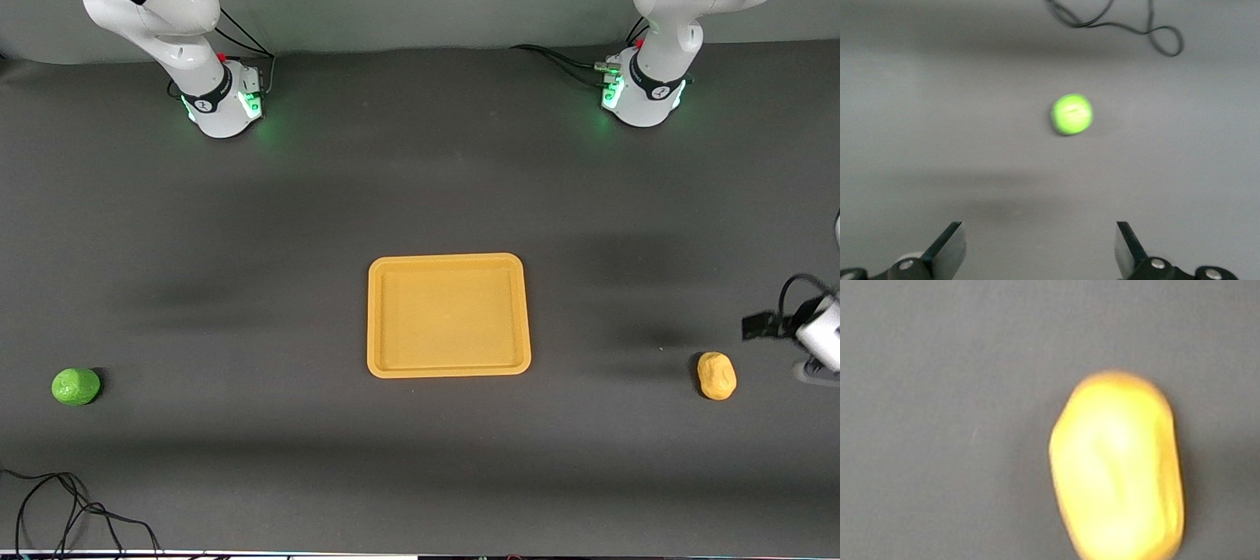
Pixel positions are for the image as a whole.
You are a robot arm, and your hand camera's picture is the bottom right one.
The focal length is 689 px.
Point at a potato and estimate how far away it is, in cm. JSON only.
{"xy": [1117, 502], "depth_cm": 29.7}
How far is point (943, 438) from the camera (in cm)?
34.5
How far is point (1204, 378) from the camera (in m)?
0.340
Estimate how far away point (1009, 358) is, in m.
0.338
